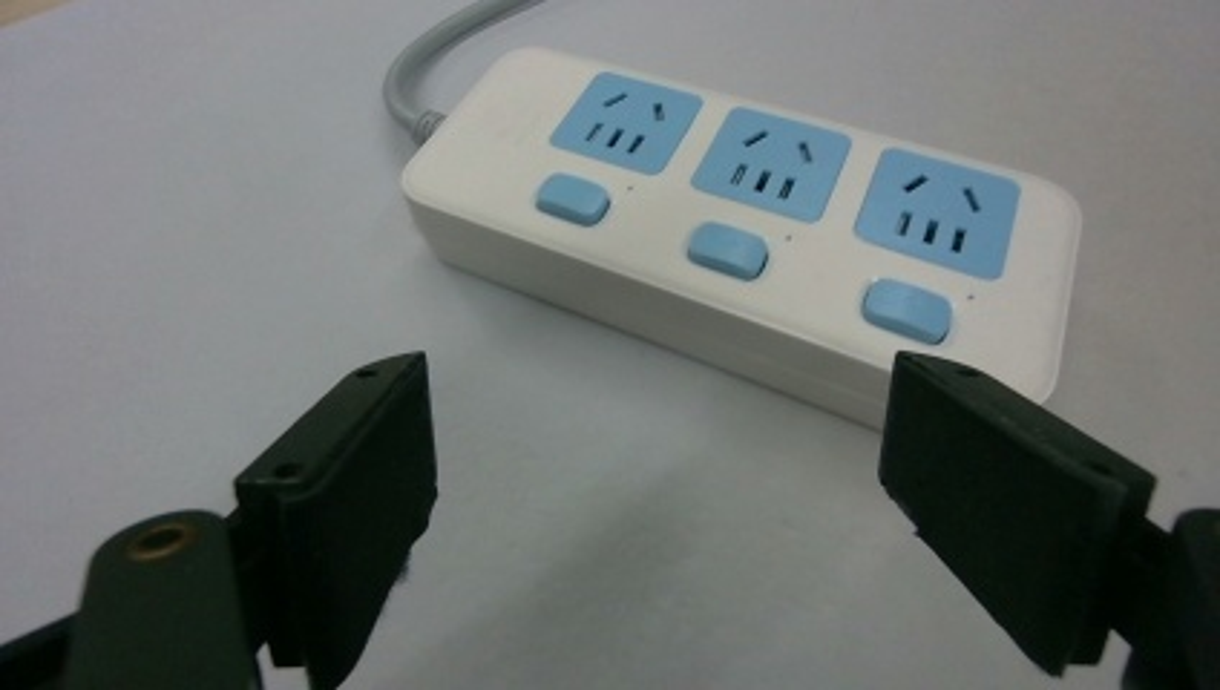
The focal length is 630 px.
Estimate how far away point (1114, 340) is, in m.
0.163
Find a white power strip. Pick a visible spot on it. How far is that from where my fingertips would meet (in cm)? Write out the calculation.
Where the fingertips would meet: at (666, 381), depth ~ 11.2 cm
White power strip: at (749, 217), depth ~ 15.4 cm
Forward = object depth - fingertip depth = 15.4 - 11.2 = 4.2 cm
Right of the fingertips ~ 2.4 cm
Down from the fingertips ~ -3.8 cm
Total distance = sqrt(forward**2 + right**2 + down**2) = sqrt(4.2**2 + 2.4**2 + (-3.8)**2) = 6.2 cm
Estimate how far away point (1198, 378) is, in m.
0.156
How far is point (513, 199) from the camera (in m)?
0.161
